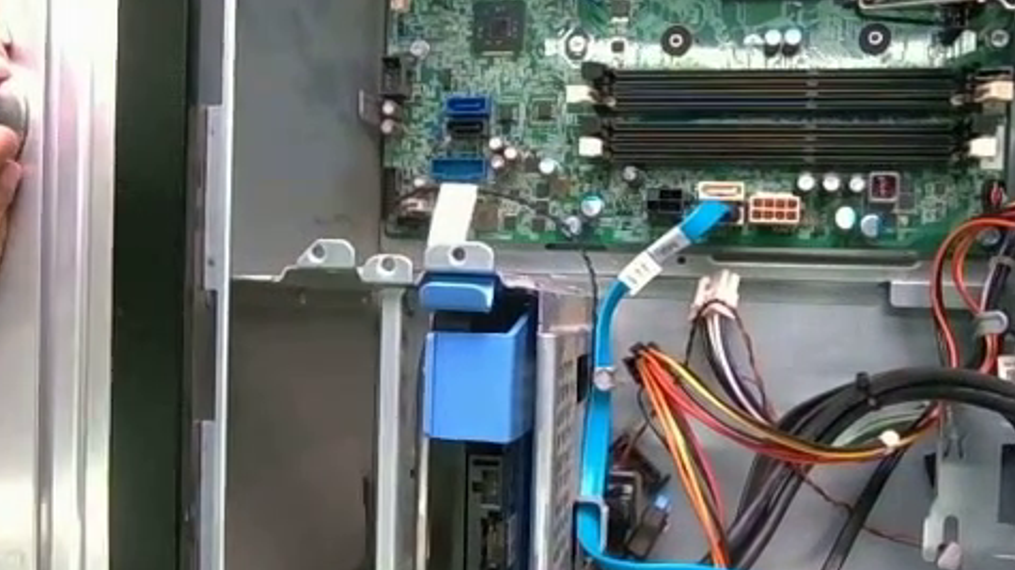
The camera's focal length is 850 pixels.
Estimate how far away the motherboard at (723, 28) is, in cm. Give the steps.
True span ≈ 24.5 cm
Opposite edges: (389, 28), (1013, 28)
Apparent span = 1013 - 389 = 624 px
Depth = focal length · true span / apparent span = 850 · 24.5 / 624 = 33.4 cm
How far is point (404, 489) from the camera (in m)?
0.217
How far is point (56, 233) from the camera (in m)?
0.404
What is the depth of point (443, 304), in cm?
20.1
